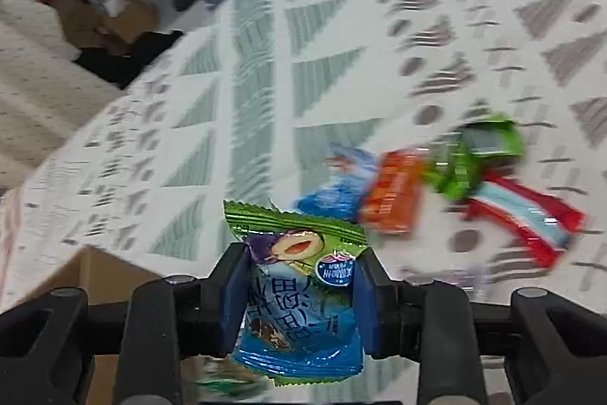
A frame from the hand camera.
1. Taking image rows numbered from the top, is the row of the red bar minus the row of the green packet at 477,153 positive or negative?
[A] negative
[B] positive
B
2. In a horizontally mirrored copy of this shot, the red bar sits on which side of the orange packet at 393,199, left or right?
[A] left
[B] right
A
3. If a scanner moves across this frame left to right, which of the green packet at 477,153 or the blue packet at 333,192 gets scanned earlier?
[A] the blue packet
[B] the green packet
A
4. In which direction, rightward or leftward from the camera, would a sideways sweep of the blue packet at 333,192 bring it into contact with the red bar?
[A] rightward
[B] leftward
A
